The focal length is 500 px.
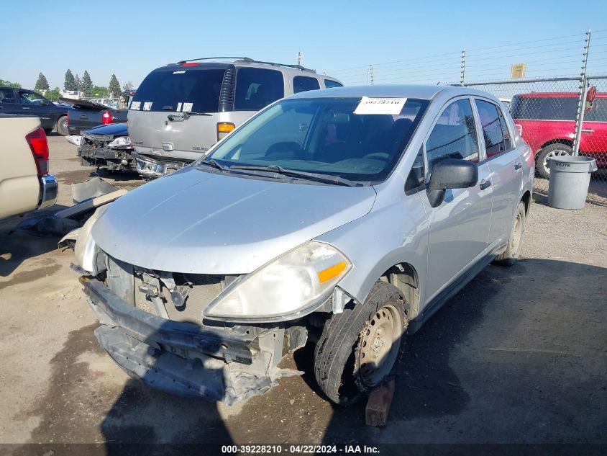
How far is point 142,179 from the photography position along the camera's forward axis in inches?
407

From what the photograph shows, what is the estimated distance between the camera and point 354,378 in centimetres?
287

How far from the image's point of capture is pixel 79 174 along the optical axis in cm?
1099

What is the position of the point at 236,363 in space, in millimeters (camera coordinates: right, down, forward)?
(-345, 694, 2582)

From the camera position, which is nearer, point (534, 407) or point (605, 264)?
point (534, 407)

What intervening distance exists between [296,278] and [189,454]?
1195mm

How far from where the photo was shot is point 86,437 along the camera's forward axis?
9.42 feet

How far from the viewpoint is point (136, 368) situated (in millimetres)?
2807

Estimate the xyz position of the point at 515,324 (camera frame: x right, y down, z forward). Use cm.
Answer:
(178, 81, 424)

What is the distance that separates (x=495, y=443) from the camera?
2.82 m

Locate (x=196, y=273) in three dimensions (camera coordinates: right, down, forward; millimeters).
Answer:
(-517, 219, 2436)

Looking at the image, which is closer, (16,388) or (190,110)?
(16,388)

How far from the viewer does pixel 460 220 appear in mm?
3644

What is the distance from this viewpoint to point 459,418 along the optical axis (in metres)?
3.04

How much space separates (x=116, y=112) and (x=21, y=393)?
488 inches

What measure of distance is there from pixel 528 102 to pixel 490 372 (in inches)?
364

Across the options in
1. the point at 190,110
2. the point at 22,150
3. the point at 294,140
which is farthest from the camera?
the point at 190,110

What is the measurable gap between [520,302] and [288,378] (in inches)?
97.7

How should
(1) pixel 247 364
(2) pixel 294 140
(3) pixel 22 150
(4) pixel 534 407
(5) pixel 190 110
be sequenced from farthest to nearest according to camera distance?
(5) pixel 190 110 > (3) pixel 22 150 > (2) pixel 294 140 > (4) pixel 534 407 > (1) pixel 247 364

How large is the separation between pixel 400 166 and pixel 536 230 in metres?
4.93

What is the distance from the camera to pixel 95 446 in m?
2.80

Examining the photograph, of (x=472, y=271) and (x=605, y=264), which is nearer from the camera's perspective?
(x=472, y=271)

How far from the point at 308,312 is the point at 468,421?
54.0 inches
